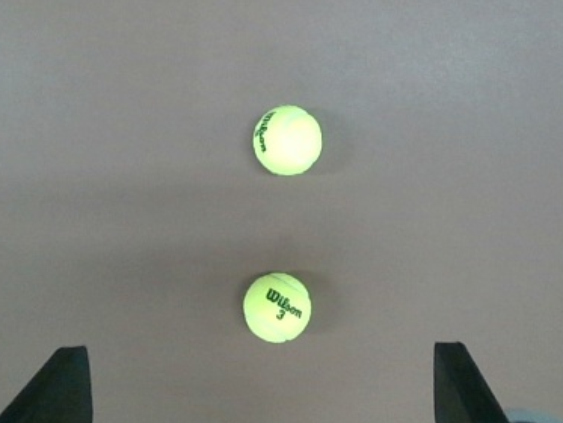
[INFO] gripper advance to level with the fuzzy yellow-green tennis ball near (275, 301) (centimetres): 40
